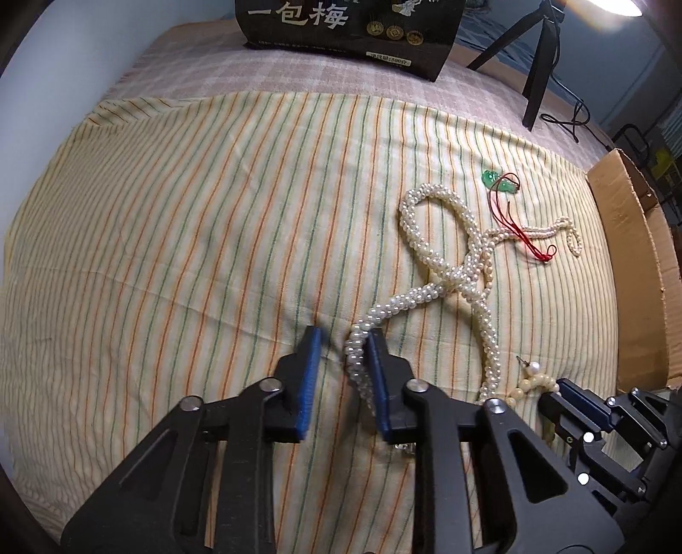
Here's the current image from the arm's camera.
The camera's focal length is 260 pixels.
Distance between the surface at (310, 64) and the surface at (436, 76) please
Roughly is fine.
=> It comes to 13 cm.
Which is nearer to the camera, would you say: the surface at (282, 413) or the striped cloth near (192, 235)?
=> That's the surface at (282, 413).
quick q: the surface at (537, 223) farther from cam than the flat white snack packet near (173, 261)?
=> I don't see a flat white snack packet.
